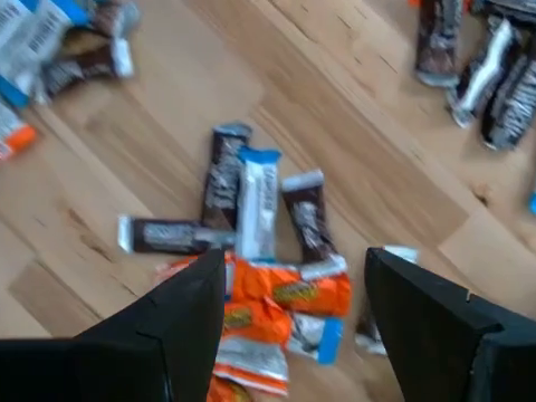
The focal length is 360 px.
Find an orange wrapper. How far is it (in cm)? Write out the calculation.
Pixel: (256, 319)
Edges: (255, 339), (260, 301)
Apparent size = √((260 − 255)² + (339 − 301)²) = 38 px
True size ≈ 2.6 cm
Distance = focal length × true size / apparent size = 360 × 2.6 / 38 = 24.6 cm
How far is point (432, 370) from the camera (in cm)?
7.2
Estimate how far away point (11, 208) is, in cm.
29.1
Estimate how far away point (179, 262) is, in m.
0.274
